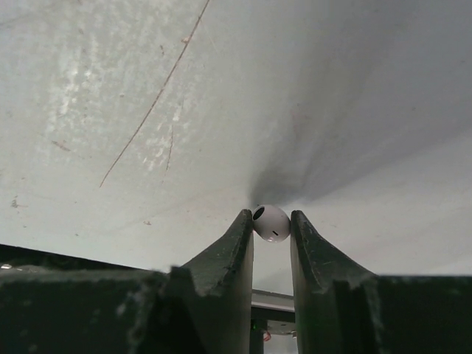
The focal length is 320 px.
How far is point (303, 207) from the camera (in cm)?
15.8
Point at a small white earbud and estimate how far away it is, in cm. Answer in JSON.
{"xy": [271, 223], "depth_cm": 14.5}
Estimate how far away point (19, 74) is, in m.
0.089
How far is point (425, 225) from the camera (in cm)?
17.9
